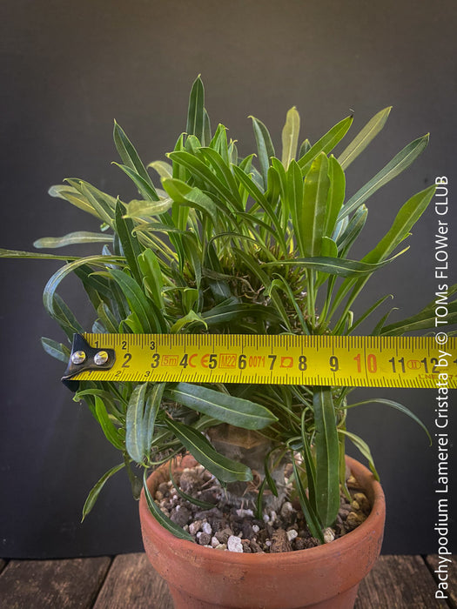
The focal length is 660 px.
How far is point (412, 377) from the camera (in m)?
0.220
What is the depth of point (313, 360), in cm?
22.4
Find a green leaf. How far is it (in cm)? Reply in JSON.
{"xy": [326, 457], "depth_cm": 21.6}
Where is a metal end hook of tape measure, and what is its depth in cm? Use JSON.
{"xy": [85, 360], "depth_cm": 23.0}
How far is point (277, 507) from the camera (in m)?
0.272
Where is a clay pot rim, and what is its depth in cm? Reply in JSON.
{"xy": [285, 555], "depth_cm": 22.2}
